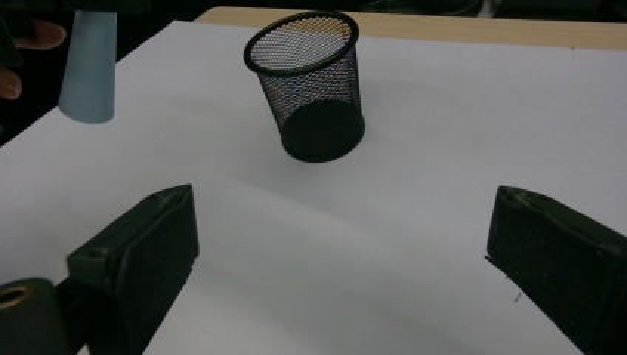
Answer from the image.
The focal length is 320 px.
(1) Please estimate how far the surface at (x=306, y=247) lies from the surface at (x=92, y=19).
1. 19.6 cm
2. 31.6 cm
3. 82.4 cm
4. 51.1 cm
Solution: 1. 19.6 cm
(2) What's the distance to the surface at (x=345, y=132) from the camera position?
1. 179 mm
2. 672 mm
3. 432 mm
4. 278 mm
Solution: 4. 278 mm
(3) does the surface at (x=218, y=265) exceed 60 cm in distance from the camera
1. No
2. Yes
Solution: 1. No
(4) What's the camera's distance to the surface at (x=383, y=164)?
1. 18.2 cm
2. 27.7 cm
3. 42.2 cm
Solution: 2. 27.7 cm
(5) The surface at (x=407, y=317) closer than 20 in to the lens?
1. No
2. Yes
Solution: 2. Yes
